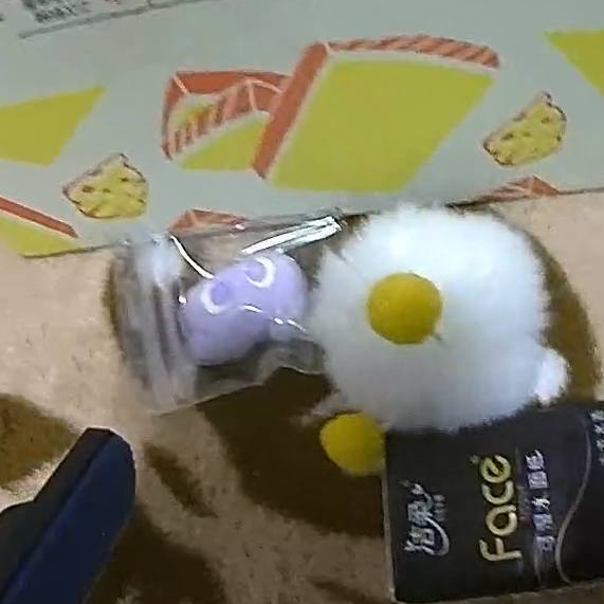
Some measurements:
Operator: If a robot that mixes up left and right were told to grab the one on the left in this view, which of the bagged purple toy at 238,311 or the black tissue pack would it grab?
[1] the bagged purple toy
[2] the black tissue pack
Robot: [2]
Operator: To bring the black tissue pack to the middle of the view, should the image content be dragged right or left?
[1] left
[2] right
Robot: [1]
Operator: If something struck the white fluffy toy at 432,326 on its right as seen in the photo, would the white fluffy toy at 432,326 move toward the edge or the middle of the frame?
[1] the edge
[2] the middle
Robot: [2]
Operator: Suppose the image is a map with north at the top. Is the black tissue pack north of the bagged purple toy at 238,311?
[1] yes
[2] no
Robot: [2]
